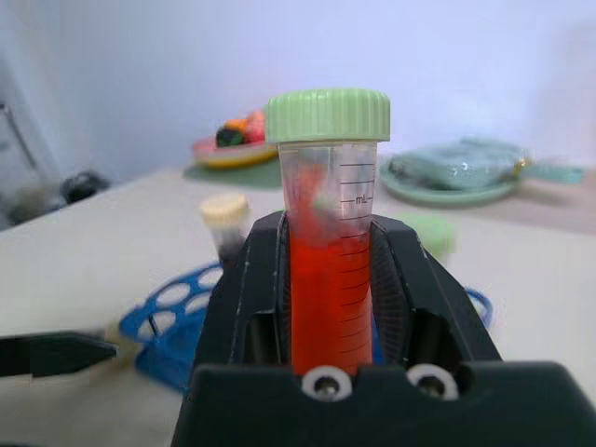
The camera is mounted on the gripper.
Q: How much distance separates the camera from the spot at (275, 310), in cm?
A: The estimated depth of the spot at (275, 310) from the camera is 6.5 cm.
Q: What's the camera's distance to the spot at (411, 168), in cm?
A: The z-distance from the camera to the spot at (411, 168) is 49.2 cm.
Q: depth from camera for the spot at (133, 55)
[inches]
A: The depth of the spot at (133, 55) is 37.7 in.
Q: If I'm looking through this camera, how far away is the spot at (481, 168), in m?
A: In camera coordinates, the spot at (481, 168) has a depth of 0.437 m.
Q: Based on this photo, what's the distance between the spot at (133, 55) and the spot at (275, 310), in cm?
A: Taking depth into account, the spot at (133, 55) and the spot at (275, 310) are 108.4 cm apart.
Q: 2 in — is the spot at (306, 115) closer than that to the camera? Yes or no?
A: No
